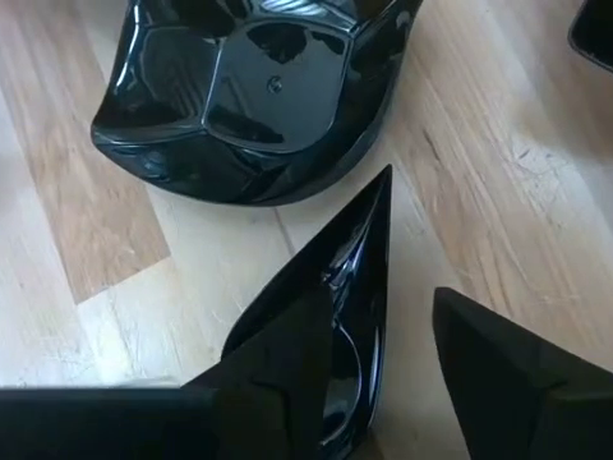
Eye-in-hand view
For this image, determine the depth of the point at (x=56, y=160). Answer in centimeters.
17.1 cm
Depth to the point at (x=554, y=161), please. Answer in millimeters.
113 mm
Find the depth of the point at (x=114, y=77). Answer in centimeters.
13.4 cm
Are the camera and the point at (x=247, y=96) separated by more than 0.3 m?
Nope
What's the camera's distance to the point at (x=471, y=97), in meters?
0.121 m
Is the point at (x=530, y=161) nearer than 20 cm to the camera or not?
Yep
